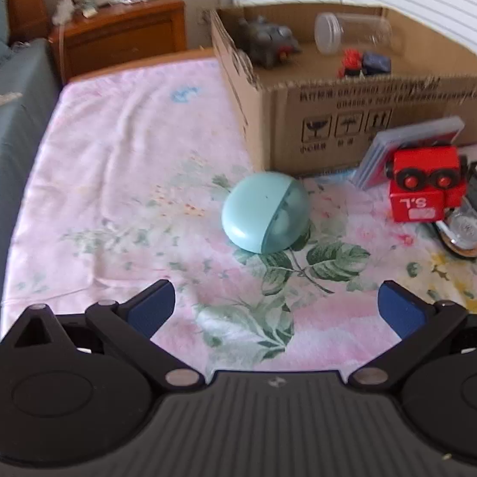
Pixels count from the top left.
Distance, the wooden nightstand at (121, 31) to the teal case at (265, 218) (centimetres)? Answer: 102 centimetres
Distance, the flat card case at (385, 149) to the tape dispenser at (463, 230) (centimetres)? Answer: 8 centimetres
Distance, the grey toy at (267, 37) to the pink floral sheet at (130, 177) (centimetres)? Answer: 20 centimetres
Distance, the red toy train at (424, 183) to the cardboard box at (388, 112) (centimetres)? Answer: 6 centimetres
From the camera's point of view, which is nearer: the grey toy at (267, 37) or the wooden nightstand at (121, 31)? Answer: the grey toy
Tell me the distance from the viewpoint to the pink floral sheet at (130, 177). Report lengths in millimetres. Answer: 229 millimetres
